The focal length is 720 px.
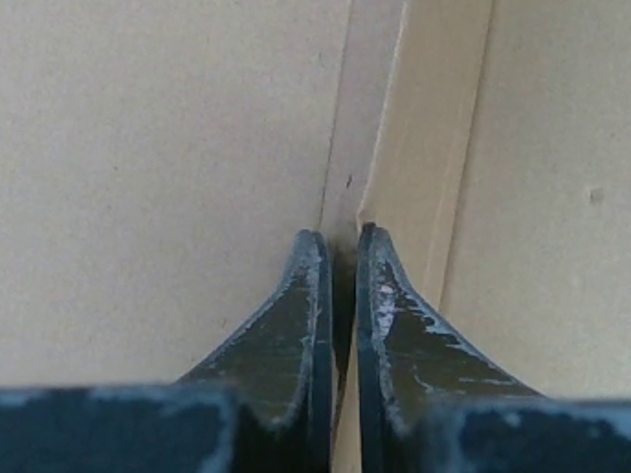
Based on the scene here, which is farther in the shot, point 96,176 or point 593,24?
point 96,176

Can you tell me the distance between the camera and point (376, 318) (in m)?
0.099

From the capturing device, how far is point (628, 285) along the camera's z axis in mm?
175

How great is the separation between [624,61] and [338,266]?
102 mm

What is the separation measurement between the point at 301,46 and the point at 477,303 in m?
0.081

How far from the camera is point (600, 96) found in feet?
0.571

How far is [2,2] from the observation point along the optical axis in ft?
0.688

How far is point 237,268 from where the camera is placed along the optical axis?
19.3 cm

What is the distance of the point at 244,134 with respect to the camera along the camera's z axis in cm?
19.3

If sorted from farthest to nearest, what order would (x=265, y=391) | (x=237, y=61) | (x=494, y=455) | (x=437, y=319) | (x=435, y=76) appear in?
(x=237, y=61)
(x=435, y=76)
(x=437, y=319)
(x=265, y=391)
(x=494, y=455)

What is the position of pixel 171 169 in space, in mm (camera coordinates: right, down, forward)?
(-40, -19, 199)

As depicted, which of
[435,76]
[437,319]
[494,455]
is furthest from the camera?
[435,76]

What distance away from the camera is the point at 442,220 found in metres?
0.179

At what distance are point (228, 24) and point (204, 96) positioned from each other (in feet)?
0.068

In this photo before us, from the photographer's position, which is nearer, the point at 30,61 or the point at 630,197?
the point at 630,197

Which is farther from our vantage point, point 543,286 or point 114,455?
point 543,286

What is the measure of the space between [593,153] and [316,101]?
0.072 metres

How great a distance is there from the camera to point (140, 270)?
201 millimetres

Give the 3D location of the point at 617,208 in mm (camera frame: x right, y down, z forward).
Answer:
(75, -7, 175)

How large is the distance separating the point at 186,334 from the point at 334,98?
75mm

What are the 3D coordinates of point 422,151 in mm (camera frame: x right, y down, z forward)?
(25, -20, 168)

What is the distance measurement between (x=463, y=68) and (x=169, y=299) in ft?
0.325

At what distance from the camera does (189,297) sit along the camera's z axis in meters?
0.197
